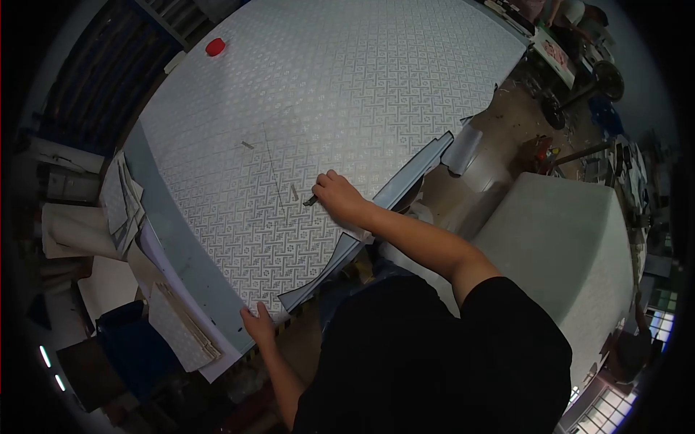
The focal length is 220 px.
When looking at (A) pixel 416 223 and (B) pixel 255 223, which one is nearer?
(A) pixel 416 223

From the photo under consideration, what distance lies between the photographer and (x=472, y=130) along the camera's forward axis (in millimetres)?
1405

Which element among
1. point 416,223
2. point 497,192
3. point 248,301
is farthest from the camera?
point 497,192

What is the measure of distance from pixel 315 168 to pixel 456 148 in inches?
50.00

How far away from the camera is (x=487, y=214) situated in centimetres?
129.9

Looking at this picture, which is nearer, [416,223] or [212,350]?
[416,223]

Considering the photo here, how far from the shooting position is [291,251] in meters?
0.57

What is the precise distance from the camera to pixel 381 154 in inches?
22.10

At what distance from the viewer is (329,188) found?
493mm

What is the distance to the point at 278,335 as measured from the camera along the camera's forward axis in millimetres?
1491

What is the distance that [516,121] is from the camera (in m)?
1.36

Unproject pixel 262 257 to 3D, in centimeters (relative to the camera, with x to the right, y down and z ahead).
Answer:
(-23.5, 12.1, 57.3)

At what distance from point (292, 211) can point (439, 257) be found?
14.77 inches

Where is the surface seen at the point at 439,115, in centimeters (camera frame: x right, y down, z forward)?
(26.1, -28.1, 55.1)

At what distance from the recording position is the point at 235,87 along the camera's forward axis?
611 mm

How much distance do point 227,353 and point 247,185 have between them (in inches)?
23.17

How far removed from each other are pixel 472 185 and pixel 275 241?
138.3 centimetres

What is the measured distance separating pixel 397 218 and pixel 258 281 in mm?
416

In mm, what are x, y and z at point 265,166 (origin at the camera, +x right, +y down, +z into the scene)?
(-229, -134, 585)

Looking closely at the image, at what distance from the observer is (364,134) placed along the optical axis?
569 mm

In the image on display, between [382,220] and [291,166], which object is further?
[291,166]

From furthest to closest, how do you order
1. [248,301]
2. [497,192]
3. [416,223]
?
[497,192], [248,301], [416,223]

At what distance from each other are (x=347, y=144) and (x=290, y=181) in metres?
0.18
